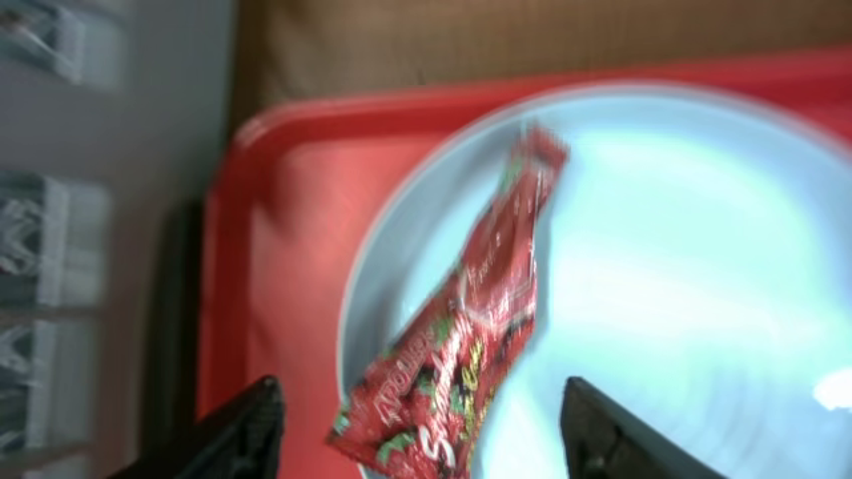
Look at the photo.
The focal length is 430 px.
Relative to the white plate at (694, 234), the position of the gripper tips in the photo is lower.
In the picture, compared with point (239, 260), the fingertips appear lower.
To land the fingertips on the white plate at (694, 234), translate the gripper 9.2 cm right, 1.2 cm up and 6.1 cm forward.
